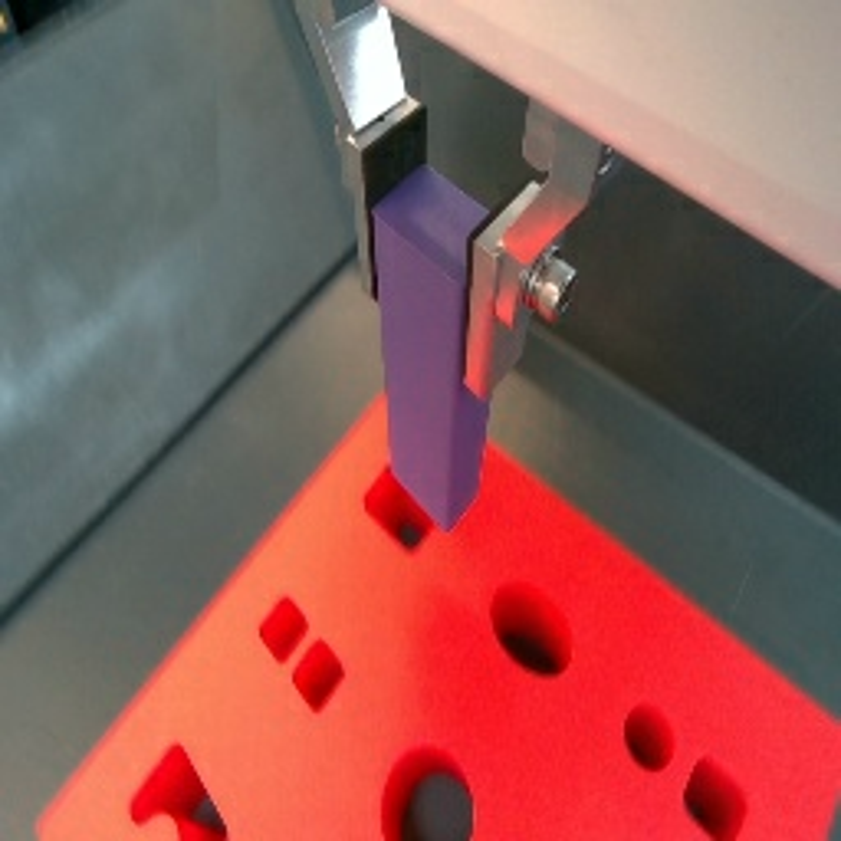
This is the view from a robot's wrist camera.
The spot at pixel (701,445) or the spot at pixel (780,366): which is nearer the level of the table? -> The spot at pixel (701,445).
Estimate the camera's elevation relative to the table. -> 10.6 inches.
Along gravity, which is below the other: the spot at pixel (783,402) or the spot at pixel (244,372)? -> The spot at pixel (244,372).
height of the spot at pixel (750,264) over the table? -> 3.2 inches.
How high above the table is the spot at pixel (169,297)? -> 1.7 inches.
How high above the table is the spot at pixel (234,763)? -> 1.9 inches.
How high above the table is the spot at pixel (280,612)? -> 1.8 inches.
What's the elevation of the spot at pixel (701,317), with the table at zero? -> 2.0 inches.
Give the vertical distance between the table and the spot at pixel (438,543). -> 1.9 inches.
